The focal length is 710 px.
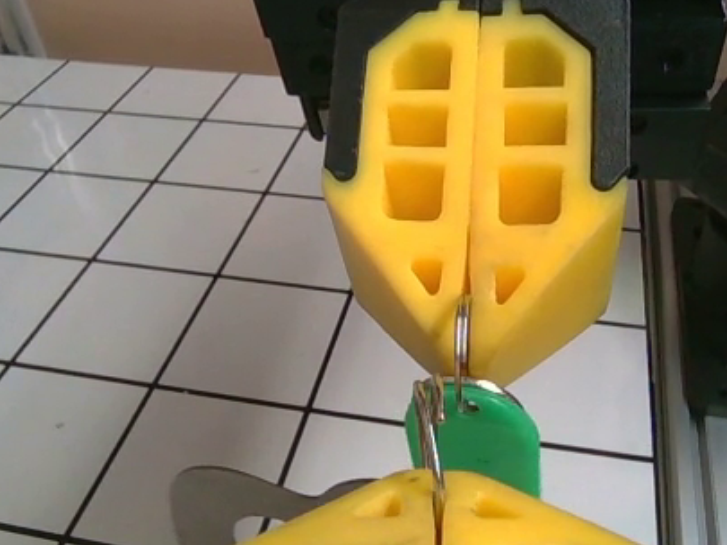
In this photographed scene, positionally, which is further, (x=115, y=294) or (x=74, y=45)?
(x=74, y=45)

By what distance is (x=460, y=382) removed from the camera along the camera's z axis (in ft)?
0.342

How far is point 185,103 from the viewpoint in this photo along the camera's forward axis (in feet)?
2.319

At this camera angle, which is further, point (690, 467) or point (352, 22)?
point (690, 467)

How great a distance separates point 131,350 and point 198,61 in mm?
456

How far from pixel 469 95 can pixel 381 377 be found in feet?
1.097

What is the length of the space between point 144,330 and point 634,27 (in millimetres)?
404

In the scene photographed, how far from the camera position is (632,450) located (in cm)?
38.6

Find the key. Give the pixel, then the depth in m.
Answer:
(483,436), 0.105 m

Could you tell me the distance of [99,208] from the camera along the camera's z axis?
0.589 metres

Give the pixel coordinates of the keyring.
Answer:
[462,334]

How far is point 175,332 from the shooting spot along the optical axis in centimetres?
48.1

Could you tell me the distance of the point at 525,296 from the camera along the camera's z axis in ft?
0.354

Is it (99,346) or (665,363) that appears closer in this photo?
(665,363)

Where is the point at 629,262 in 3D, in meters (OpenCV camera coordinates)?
(0.190, -0.007, 0.494)

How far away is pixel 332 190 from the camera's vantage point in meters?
0.118

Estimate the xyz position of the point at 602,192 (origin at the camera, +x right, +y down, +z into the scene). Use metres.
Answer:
(0.038, -0.013, 0.110)

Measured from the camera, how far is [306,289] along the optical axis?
50.1 centimetres

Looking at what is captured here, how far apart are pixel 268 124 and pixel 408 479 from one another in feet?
1.994
